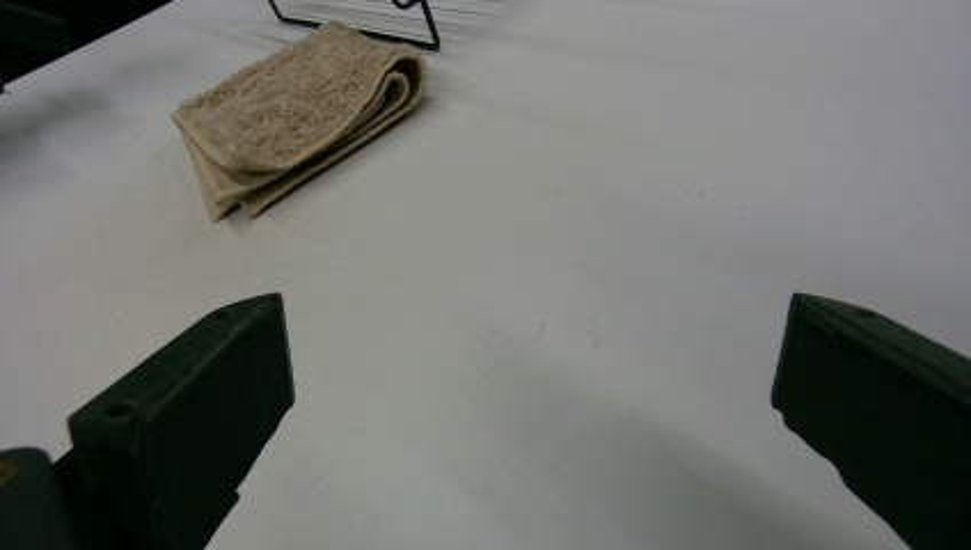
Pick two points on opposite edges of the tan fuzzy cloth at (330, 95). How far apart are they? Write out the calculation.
Actual size: about 13.3 cm
Opposite edges: (197, 172), (413, 48)
Apparent size = sqrt((413 - 197)^2 + (172 - 48)^2) = 249 px
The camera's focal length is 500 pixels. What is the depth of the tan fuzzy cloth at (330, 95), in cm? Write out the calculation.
Distance = focal length * actual size / apparent size = 500 * 13.3 / 249 = 26.7 cm
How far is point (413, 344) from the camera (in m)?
0.172
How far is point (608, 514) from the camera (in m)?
0.124
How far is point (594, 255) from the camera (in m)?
0.179
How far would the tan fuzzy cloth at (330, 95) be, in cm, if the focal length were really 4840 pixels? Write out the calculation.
Distance = focal length * actual size / apparent size = 4840 * 13.3 / 249 = 258.5 cm
